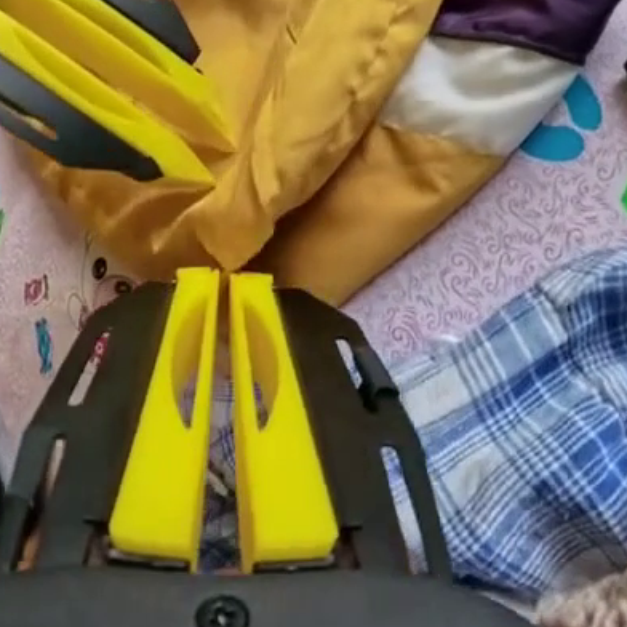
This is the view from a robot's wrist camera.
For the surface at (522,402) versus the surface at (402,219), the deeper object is the surface at (402,219).
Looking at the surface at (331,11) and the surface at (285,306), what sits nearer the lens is the surface at (285,306).
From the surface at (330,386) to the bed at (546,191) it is 13 centimeters.
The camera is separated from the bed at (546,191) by 16 centimeters.
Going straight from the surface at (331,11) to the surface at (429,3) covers 4 centimeters.
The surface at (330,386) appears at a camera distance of 9 centimeters.
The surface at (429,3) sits 15 centimeters from the camera.
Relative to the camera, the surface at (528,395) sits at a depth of 12 centimeters.
